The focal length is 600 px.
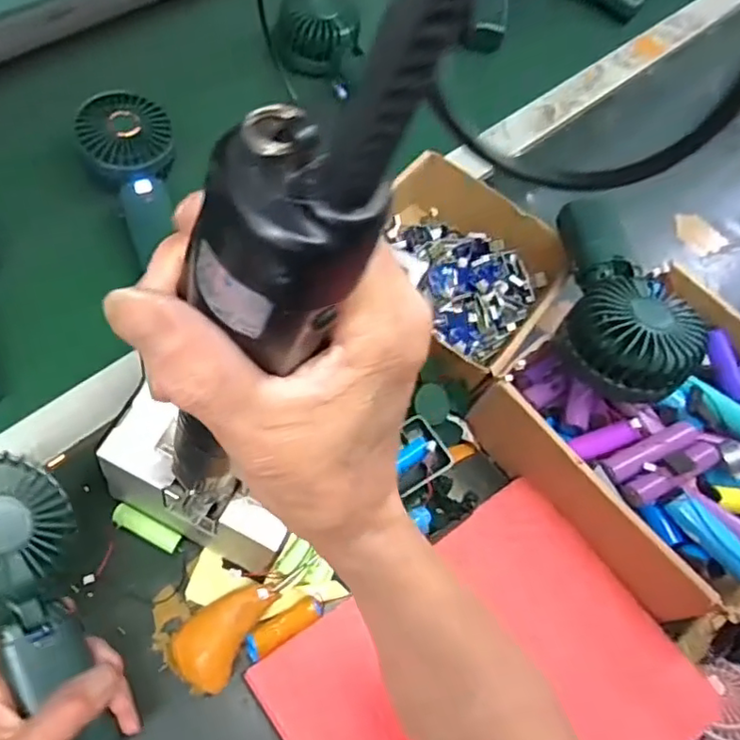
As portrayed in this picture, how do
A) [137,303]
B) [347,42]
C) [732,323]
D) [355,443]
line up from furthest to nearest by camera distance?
[347,42]
[732,323]
[355,443]
[137,303]

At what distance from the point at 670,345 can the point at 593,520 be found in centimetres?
12.9

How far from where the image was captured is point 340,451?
18.0 cm

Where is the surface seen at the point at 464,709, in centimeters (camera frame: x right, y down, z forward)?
(4.2, 15.9, 27.1)

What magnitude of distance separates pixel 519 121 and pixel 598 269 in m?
0.27

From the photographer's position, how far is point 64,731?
24.8 cm

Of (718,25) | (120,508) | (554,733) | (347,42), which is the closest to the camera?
(554,733)

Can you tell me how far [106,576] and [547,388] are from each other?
346 mm

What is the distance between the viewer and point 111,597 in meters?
0.35

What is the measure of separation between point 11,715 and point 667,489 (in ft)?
1.42

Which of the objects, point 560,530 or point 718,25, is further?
point 718,25

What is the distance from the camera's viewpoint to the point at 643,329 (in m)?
0.44

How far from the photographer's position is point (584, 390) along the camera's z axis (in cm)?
46.9

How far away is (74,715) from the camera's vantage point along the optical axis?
25.6 cm

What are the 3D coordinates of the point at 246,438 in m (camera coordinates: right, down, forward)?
(-0.035, 0.019, 0.161)

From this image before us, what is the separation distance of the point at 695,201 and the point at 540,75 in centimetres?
22.1

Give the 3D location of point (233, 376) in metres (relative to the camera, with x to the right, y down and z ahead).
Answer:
(-0.036, 0.002, 0.150)

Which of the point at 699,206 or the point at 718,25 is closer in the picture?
the point at 699,206

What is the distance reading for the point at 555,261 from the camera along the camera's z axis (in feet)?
1.81

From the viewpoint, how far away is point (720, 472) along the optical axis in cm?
46.6

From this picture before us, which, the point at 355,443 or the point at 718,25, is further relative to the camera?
the point at 718,25

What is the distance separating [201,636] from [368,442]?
0.23 metres

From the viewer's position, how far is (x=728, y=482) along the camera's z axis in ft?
1.53
